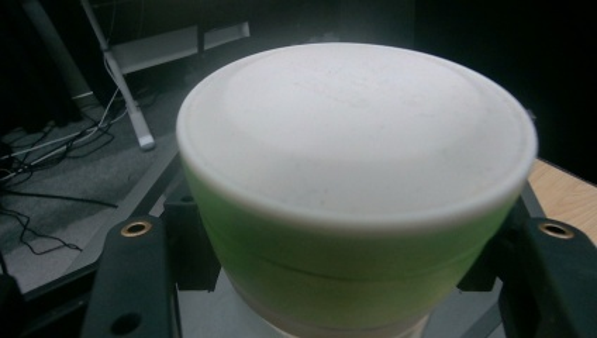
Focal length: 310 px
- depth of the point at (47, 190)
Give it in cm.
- 130.2 centimeters.
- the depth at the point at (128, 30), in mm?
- 1591 millimeters.
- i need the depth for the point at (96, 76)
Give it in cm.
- 159.5 centimeters.
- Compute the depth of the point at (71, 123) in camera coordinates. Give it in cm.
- 161.7 centimeters.
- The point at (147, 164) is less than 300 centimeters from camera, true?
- Yes.
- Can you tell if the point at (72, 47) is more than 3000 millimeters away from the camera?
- No.
